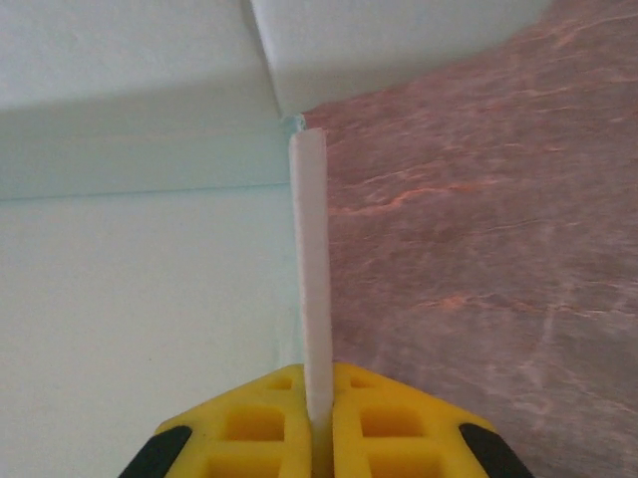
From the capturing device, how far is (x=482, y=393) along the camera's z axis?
0.769 ft

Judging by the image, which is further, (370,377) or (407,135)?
(407,135)

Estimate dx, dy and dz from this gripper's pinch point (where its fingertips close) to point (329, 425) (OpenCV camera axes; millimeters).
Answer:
(1, -1, -24)

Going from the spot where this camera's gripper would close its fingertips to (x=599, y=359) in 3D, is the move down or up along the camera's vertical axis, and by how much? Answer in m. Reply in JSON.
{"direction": "down", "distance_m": 0.033}

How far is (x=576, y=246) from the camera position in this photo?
0.248 meters

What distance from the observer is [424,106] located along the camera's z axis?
0.398 m

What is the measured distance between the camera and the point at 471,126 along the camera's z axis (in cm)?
35.0

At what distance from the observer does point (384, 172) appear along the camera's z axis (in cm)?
38.1

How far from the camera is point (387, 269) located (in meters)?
0.320

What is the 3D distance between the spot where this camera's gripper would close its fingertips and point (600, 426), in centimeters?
18.6

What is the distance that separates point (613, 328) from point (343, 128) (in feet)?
1.081

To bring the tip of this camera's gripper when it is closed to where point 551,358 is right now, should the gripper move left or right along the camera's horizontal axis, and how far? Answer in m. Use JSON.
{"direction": "right", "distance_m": 0.132}

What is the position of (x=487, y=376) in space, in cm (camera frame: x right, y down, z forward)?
(10.1, 8.7, 23.8)

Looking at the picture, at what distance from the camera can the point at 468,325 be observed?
260mm

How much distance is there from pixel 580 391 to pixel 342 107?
383 millimetres

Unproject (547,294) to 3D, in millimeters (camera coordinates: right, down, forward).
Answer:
(141, 37, 243)

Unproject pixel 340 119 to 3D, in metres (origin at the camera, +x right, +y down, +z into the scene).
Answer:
(0.021, -0.140, 0.470)

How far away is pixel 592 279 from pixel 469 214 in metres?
0.096

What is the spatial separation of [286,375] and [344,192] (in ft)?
1.064

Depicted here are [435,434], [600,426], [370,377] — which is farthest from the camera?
[600,426]

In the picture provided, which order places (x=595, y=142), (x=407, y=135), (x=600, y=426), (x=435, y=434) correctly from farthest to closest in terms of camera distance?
(x=407, y=135), (x=595, y=142), (x=600, y=426), (x=435, y=434)

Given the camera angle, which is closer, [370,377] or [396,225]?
[370,377]

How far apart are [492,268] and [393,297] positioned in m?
0.076

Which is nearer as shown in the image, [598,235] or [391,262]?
[598,235]

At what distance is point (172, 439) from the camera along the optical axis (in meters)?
0.060

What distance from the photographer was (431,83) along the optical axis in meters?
0.411

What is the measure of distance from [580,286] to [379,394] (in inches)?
8.57
